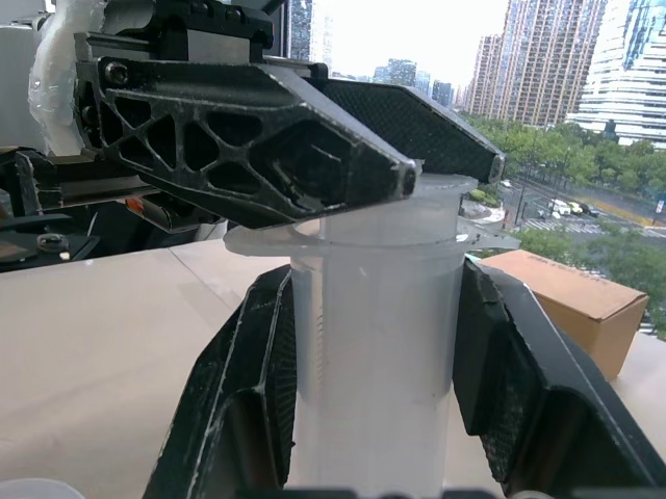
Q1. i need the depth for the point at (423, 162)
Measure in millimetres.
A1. 85 mm

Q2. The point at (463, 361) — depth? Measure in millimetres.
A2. 82 mm

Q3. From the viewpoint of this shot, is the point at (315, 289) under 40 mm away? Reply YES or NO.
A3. NO

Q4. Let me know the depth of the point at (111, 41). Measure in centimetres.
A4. 10 cm

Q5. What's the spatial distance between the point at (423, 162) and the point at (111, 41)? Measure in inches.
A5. 3 in

